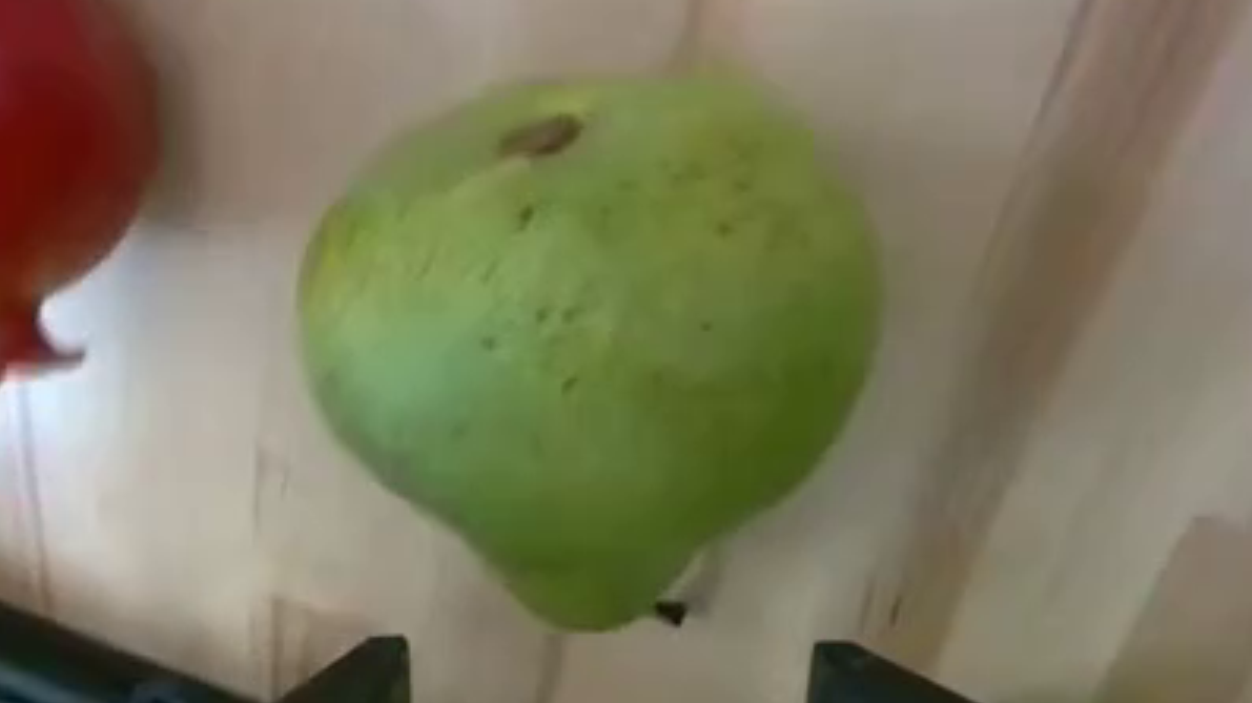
From the camera, how far is the green pear?
[A] 108 mm [B] 260 mm [C] 168 mm [D] 69 mm
A

The green pear: how wide?
[A] 65 mm [B] 34 mm
A

